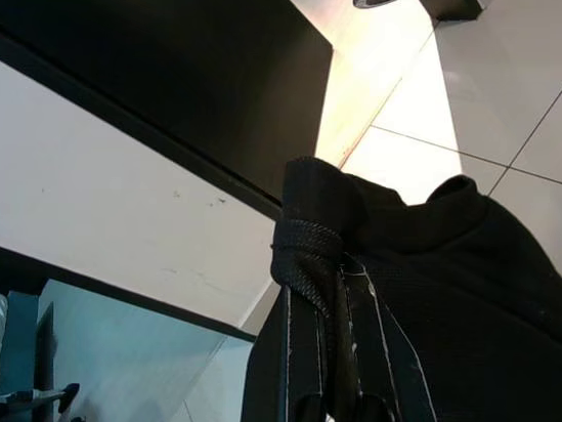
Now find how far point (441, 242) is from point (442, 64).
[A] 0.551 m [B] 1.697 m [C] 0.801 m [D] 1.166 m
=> D
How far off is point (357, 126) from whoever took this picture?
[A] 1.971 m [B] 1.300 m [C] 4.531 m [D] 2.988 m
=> B
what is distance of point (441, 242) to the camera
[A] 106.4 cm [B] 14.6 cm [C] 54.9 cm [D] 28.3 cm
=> B
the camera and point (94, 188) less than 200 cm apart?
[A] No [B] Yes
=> B
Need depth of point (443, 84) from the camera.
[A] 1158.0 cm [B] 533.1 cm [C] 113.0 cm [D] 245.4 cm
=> C
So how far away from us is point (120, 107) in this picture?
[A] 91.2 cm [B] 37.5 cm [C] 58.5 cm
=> A
